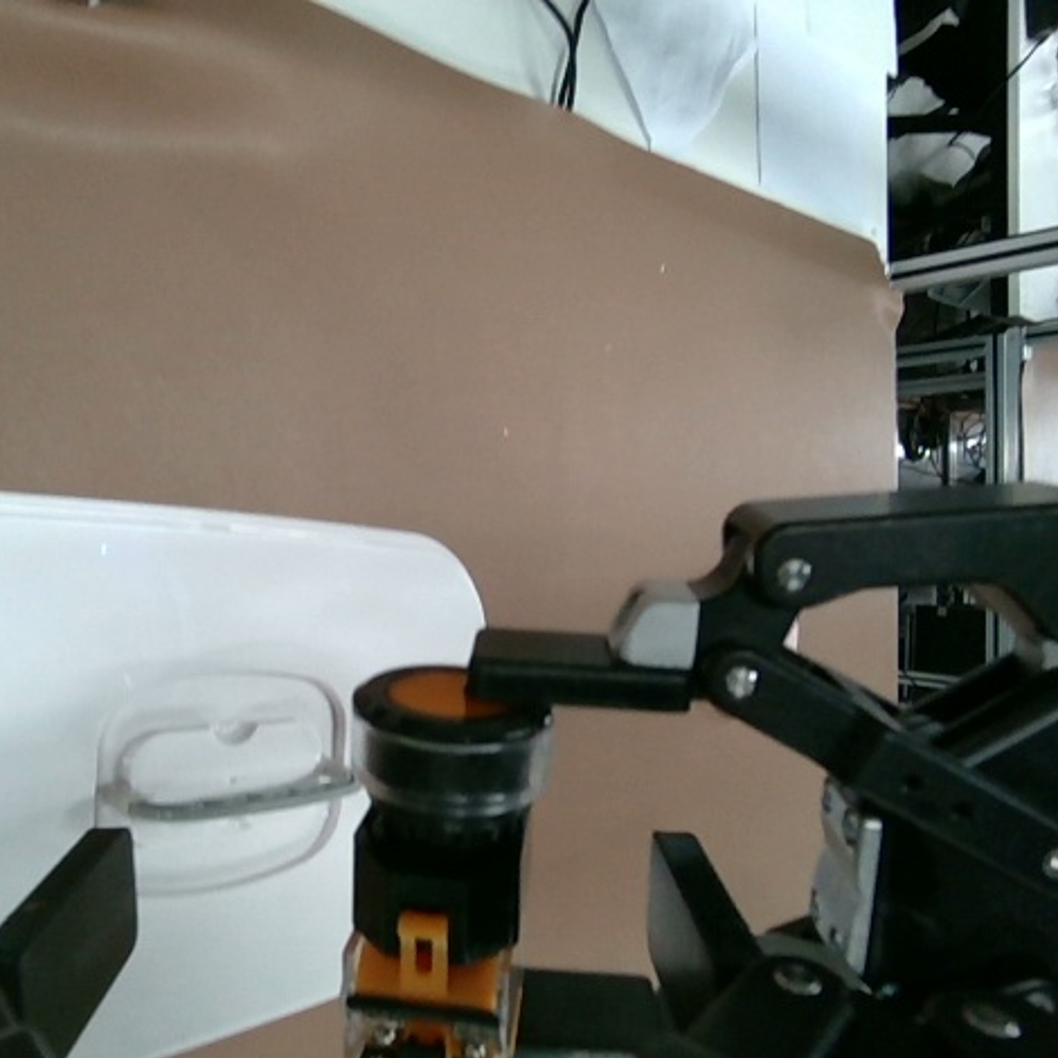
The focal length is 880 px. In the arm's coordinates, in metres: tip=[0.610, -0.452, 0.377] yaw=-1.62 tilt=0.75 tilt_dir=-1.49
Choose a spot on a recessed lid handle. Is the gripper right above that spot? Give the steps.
Recessed lid handle: pixel (230, 761)
Spot straight below the gripper: (356, 865)
Gap right in the image ≈ 0.091 m (measured in the arm's xy plane; from this camera angle, the point appears left of the landing spot)
Gap up in the image ≈ -0.032 m (measured in the arm's xy plane; from this camera angle, the point appears above the landing spot)
Image right, in the arm's axes = (cos(yaw), sin(yaw)) = (cos(-1.62), sin(-1.62)) = (-0.049, -0.999)
Image up, in the arm's axes = (-sin(yaw), cos(yaw)) = (0.999, -0.049)
Move = gap right × image right + gap up × image up = 0.091 × (-0.049, -0.999) + (-0.032) × (0.999, -0.049) = (-0.036, -0.089) m
Goal = tip + move = (0.610, -0.452) + (-0.036, -0.089) = (0.574, -0.541) m
Length of the move = √((-0.036)² + (-0.089)²) = 0.096 m
Lined up (within 0.02 m)? 0.096 ≥ 0.02, so no
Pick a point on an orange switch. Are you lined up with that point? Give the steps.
Orange switch: pixel (444, 795)
Spot straight below the gripper: (356, 865)
Gap right in the image ≈ 0.012 m
Gap up in the image ≈ 0.014 m
Image right, in the arm's axes = (cos(yaw), sin(yaw)) = (cos(-1.62), sin(-1.62)) = (-0.049, -0.999)
Image up, in the arm's axes = (-sin(yaw), cos(yaw)) = (0.999, -0.049)
Move = gap right × image right + gap up × image up = 0.012 × (-0.049, -0.999) + 0.014 × (0.999, -0.049) = (0.013, -0.013) m
Goal = tip + move = (0.610, -0.452) + (0.013, -0.013) = (0.623, -0.465) m
Length of the move = √(0.013² + (-0.013)²) = 0.018 m
Lined up (within 0.02 m)? 0.018 < 0.02, so yes
